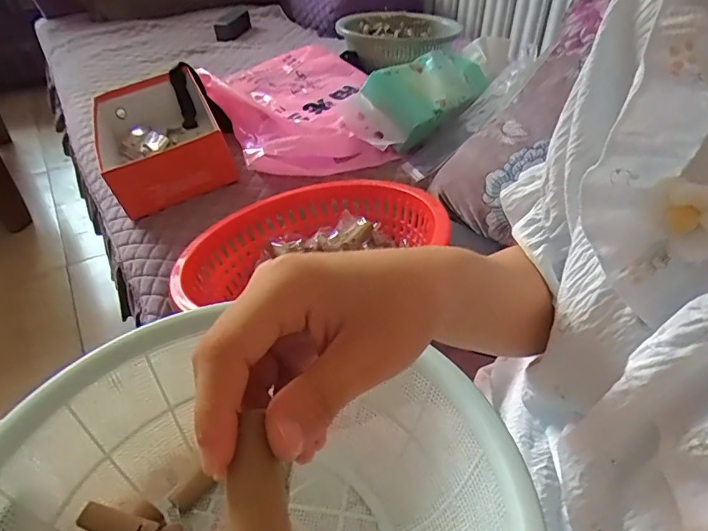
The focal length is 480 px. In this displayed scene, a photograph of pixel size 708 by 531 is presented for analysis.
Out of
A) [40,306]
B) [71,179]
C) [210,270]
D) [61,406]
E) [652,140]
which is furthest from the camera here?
[71,179]

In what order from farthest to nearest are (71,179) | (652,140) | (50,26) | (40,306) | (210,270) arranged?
1. (71,179)
2. (50,26)
3. (40,306)
4. (210,270)
5. (652,140)

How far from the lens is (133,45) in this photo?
1240 mm

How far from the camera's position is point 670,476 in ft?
0.79

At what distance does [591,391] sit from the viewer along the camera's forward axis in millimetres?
287

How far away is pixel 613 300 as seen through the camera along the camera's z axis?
0.26 metres

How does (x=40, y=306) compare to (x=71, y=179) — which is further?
(x=71, y=179)

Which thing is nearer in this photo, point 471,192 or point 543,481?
point 543,481

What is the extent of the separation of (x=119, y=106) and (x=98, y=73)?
461 mm

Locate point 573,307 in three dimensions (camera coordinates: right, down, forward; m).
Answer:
(0.126, 0.024, 0.278)

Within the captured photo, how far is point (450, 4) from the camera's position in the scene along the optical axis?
52.01 inches

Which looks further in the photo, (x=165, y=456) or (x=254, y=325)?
(x=165, y=456)

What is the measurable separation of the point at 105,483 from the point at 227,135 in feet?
2.28

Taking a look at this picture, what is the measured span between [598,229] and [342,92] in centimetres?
76.5

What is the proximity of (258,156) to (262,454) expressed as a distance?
2.093 feet

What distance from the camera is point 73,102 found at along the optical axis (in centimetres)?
112.7

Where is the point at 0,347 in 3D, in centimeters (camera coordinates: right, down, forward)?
(-77.1, 18.0, 105.6)

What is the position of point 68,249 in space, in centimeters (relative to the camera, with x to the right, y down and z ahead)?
(-87.2, -4.8, 147.5)

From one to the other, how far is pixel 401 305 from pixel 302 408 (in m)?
0.05

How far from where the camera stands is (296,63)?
1.00 meters

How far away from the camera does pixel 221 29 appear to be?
1.26 metres

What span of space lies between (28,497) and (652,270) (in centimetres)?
39.4

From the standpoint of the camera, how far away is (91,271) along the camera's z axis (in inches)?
51.76
